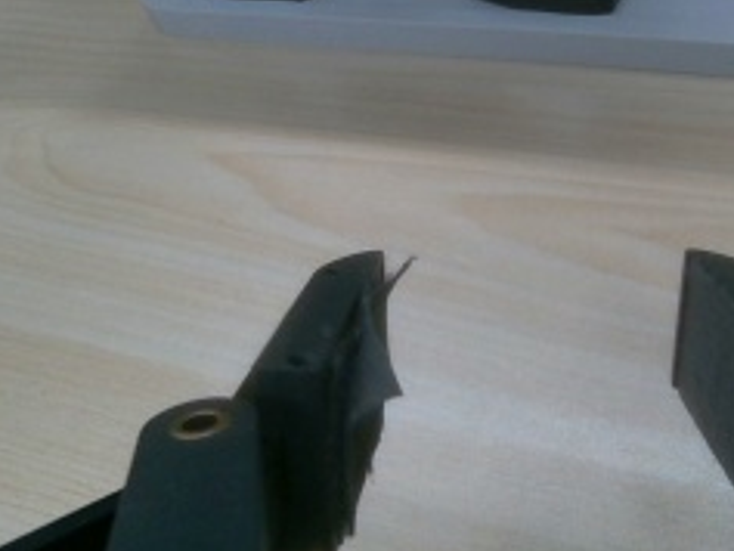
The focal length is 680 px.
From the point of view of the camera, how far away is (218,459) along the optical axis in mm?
63

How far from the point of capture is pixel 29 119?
0.263 meters

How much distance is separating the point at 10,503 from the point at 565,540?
13.2cm

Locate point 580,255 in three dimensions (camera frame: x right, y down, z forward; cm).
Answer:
(5.5, -0.5, 16.6)

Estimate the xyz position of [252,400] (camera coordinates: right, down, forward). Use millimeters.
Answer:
(-11, 13, 72)

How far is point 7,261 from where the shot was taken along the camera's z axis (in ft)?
0.738

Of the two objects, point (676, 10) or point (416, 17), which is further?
point (416, 17)

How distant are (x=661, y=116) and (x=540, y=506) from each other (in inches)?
4.53

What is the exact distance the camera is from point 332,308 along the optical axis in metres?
0.085

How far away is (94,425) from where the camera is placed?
0.183 m

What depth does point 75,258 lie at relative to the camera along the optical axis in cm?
21.7

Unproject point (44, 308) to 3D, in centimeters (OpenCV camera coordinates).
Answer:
(-9.1, 0.9, 21.0)

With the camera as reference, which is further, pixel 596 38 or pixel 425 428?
pixel 596 38

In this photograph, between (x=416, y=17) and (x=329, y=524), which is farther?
(x=416, y=17)

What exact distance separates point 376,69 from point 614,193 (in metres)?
0.095

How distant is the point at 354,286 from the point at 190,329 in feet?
0.361

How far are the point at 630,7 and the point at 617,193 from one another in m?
0.064

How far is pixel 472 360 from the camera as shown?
0.526 ft

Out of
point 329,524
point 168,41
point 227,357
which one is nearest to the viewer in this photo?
point 329,524

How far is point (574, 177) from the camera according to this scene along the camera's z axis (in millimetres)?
180

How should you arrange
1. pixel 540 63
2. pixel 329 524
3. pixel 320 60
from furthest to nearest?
pixel 320 60 → pixel 540 63 → pixel 329 524

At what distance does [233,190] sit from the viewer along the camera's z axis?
0.214 meters

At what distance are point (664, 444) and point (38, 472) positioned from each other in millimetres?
150
